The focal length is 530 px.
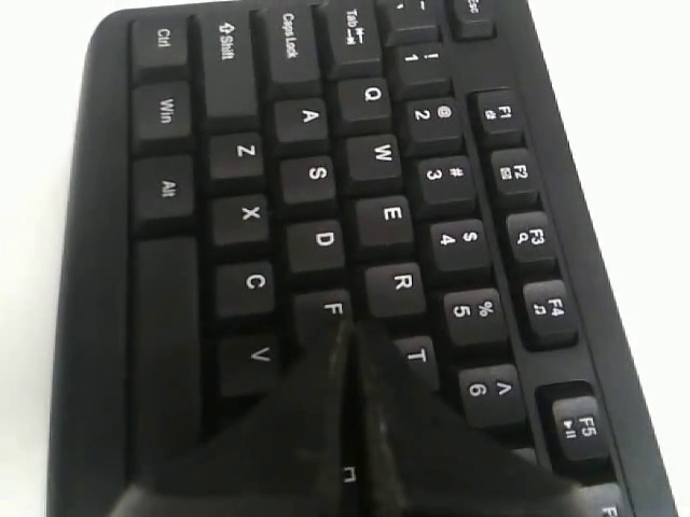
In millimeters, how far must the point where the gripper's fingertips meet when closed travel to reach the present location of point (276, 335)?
25

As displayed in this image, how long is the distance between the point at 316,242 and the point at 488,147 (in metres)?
0.058

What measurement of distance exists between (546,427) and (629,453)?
20mm

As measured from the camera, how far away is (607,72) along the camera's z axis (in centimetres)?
19.1

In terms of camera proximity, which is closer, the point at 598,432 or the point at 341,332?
the point at 341,332

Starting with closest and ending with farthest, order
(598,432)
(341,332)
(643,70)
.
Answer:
(341,332), (598,432), (643,70)

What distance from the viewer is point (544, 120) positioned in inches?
6.28

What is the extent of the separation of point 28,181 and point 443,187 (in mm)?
124

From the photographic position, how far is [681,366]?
0.162m

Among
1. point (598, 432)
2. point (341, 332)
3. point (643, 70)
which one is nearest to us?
point (341, 332)

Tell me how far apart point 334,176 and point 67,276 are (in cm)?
7.7

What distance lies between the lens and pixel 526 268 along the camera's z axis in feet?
0.465

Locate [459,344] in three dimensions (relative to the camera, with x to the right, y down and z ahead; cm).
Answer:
(2.9, 2.7, 13.4)

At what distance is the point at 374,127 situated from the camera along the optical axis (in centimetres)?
15.6

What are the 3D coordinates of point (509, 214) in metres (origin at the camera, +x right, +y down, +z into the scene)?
(0.045, -0.006, 0.146)

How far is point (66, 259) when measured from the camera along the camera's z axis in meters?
0.145

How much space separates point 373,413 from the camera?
0.251 feet

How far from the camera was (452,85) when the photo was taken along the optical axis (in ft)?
0.531

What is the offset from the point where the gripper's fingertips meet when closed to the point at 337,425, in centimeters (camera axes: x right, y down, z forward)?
(-0.2, -0.8, -4.7)

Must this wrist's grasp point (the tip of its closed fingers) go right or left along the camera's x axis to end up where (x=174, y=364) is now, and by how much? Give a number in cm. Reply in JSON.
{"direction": "left", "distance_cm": 4.3}

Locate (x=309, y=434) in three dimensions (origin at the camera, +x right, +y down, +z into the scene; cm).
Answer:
(-0.4, 2.6, 6.9)

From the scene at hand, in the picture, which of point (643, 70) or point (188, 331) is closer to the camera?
point (188, 331)

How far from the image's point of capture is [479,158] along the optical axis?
0.508ft

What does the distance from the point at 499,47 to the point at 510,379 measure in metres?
0.102

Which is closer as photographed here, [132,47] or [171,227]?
[171,227]

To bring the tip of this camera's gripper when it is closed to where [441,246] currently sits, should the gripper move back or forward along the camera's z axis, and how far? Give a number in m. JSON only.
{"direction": "forward", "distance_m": 0.022}
